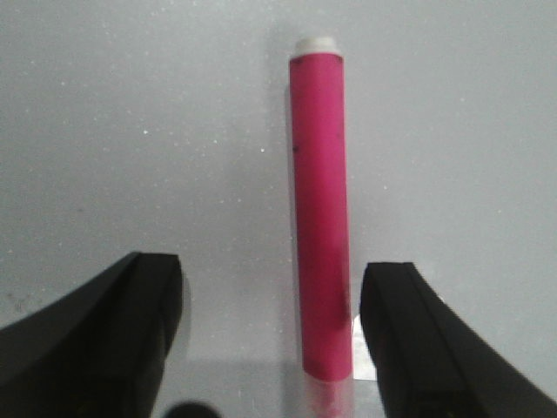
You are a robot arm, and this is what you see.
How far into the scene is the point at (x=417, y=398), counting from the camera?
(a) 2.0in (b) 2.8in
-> (b)
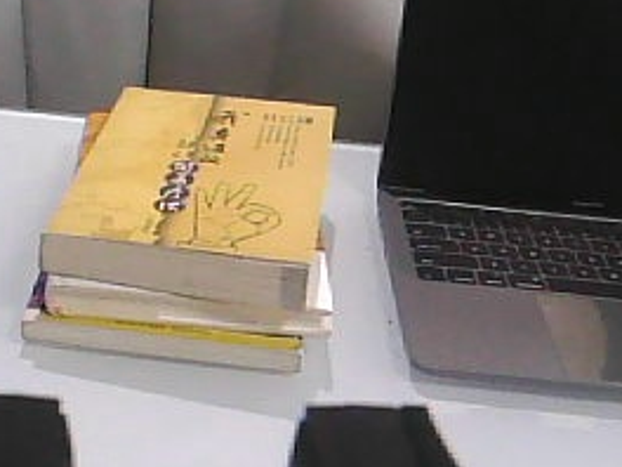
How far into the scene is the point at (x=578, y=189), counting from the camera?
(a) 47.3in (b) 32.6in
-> (b)
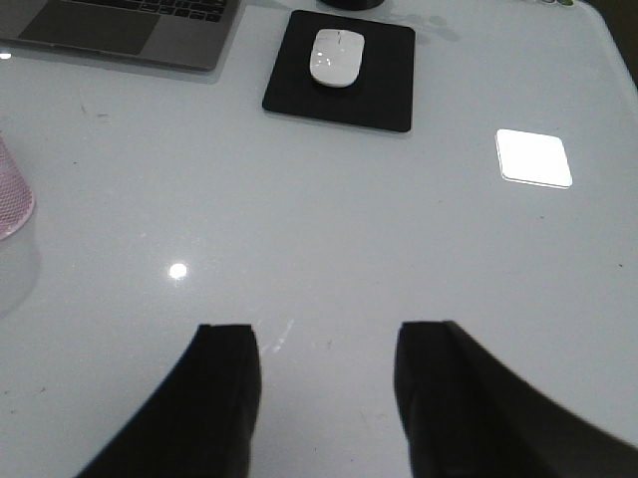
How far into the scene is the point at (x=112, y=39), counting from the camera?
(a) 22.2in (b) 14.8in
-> (a)
